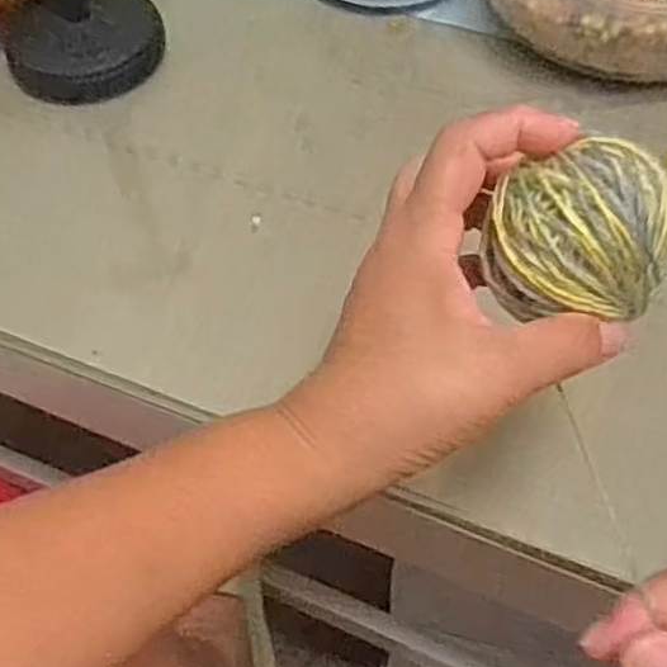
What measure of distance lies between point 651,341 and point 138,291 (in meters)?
0.430

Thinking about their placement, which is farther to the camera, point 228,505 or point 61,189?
point 61,189

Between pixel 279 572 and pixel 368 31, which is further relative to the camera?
pixel 279 572

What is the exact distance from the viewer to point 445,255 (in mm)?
280

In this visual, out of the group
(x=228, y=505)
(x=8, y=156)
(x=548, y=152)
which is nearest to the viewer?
(x=228, y=505)

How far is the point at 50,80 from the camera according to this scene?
0.588m

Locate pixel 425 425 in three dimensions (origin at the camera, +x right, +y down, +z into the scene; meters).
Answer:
(0.029, 0.030, 0.266)

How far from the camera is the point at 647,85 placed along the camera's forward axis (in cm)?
55.8

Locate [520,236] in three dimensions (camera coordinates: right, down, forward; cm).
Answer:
(6.4, -3.3, 28.6)

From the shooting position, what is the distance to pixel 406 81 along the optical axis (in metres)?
0.559

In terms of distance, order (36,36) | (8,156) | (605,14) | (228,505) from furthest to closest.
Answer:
1. (8,156)
2. (36,36)
3. (605,14)
4. (228,505)

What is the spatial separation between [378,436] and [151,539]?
78 mm

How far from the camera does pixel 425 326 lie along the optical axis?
27.2cm

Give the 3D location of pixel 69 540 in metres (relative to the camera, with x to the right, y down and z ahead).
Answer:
(-0.081, 0.063, 0.251)

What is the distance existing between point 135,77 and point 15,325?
0.795ft

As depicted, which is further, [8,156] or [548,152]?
[8,156]

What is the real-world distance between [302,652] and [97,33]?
0.603 m

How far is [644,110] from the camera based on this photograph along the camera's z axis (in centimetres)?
54.4

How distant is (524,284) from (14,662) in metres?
0.203

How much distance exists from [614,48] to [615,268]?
30.2 cm

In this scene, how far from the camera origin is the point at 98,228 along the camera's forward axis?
698mm

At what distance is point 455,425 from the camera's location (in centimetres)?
26.7

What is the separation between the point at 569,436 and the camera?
0.424m
